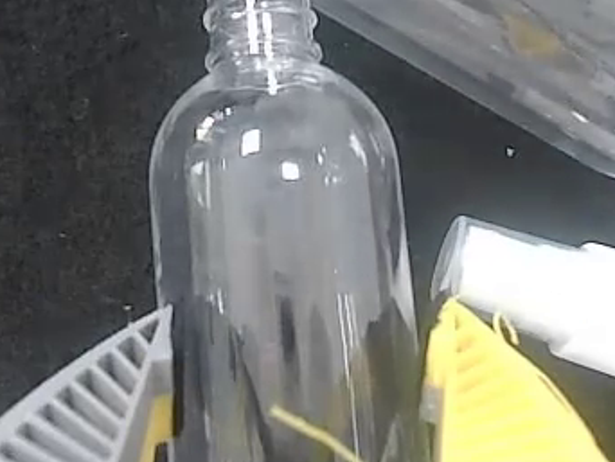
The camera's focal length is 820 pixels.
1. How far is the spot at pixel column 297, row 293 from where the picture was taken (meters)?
That's 0.128 meters.
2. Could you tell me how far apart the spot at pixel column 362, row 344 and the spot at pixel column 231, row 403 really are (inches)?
Estimated: 0.9 inches.
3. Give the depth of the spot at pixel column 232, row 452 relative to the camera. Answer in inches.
I'd estimate 5.0 inches.
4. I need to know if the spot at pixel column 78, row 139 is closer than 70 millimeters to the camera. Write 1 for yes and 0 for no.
0
